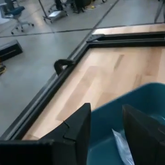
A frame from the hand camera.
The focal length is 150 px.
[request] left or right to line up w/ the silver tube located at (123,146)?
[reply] The answer is right.
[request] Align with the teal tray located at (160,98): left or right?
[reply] Should be right.
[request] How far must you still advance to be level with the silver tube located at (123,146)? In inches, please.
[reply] 4.4 inches from the fingertips.
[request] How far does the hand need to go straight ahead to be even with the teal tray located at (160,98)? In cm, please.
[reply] 15.1 centimetres forward.
